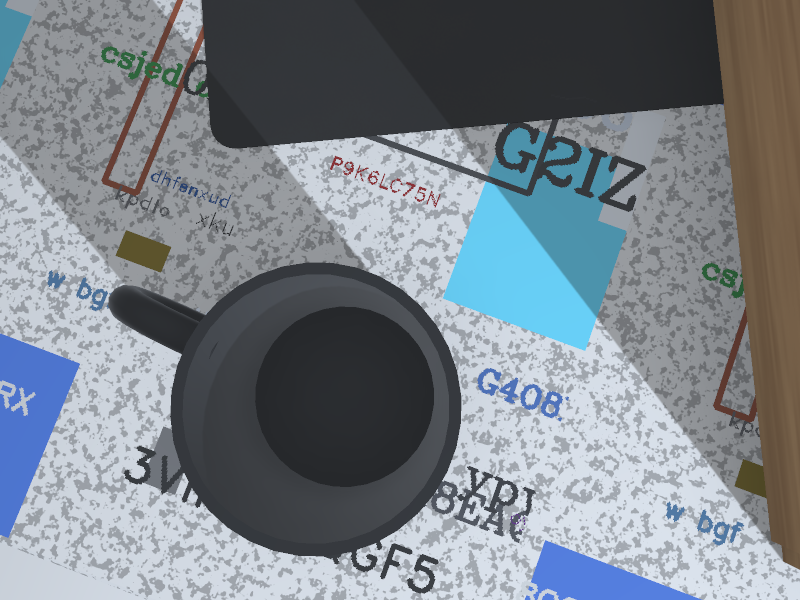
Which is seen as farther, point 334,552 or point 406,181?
point 406,181

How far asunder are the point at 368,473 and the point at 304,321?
0.060m

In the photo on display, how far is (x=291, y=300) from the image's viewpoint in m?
0.223

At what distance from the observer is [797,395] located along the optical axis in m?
0.242

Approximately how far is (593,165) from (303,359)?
0.432 feet

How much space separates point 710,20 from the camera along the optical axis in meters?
0.285

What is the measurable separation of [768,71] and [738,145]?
32 mm

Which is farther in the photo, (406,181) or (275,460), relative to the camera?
(406,181)

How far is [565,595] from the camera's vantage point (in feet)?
0.867

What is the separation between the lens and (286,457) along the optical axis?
0.871ft

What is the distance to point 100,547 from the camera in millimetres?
267

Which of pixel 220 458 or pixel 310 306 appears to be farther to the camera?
pixel 310 306

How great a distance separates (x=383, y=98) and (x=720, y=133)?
0.426ft

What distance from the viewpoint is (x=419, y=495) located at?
0.582 ft

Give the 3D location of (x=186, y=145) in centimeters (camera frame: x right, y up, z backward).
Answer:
(-8.2, 5.9, -28.1)

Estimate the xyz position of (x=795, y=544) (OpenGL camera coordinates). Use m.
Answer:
(0.134, -0.083, -0.249)

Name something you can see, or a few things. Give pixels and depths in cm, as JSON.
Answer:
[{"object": "mug", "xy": [307, 404], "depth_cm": 26.7}]

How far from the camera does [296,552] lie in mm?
176
